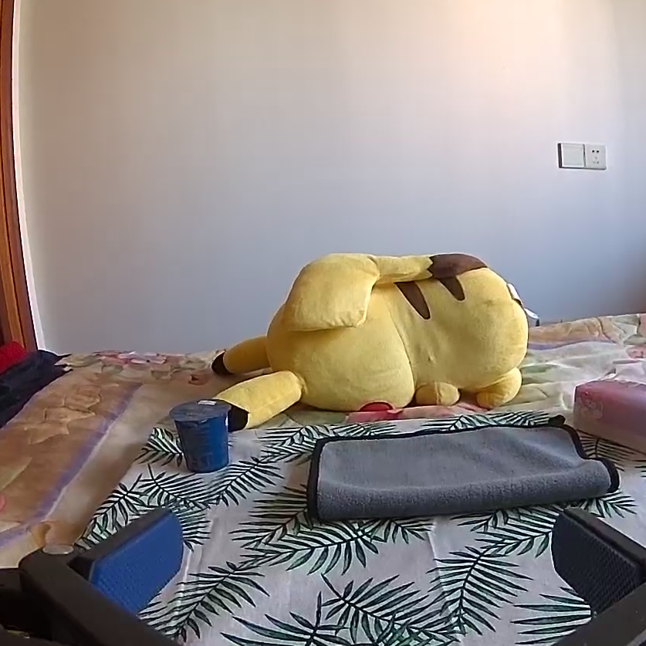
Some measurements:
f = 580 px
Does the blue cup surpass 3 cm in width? Yep.
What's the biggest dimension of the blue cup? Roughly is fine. 8 cm.
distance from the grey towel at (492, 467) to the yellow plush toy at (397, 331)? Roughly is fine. 30 cm.
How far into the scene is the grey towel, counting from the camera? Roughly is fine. 56 cm.
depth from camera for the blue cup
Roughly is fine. 58 cm.
